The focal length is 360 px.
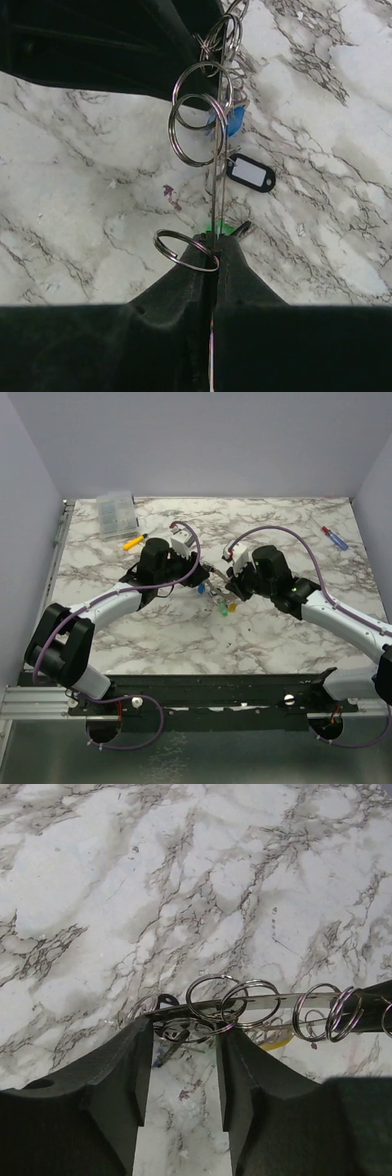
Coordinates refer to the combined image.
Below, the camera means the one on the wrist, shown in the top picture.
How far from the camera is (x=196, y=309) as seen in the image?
75 mm

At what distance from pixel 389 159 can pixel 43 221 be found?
297 mm

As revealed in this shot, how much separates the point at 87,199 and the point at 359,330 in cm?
29.4

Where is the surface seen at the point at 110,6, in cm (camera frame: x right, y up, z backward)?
(-2.9, 6.4, -12.3)

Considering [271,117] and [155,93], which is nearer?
[155,93]

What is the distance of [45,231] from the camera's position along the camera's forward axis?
0.995 feet

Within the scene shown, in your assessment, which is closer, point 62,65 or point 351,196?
point 62,65

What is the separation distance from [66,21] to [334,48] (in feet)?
0.846

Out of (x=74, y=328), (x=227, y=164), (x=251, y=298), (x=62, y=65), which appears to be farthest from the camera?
(x=227, y=164)

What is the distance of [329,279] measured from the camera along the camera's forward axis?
0.283 meters

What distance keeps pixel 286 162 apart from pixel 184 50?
7.27 inches

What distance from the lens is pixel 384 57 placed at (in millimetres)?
303

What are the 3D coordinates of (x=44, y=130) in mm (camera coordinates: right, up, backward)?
(-127, 55, -314)

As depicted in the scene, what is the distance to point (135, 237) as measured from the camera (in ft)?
0.977

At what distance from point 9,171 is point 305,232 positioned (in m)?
0.253

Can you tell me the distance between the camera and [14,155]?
313 mm

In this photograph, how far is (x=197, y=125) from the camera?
11.93 inches

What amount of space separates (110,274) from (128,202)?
60 mm

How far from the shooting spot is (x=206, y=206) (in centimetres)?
29.7

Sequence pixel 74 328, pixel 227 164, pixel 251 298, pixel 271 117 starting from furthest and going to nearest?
pixel 271 117
pixel 227 164
pixel 251 298
pixel 74 328

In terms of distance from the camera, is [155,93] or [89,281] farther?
[89,281]

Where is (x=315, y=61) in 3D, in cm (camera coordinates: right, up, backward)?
(10.6, 12.0, -30.6)

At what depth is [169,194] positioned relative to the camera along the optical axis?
0.300 meters
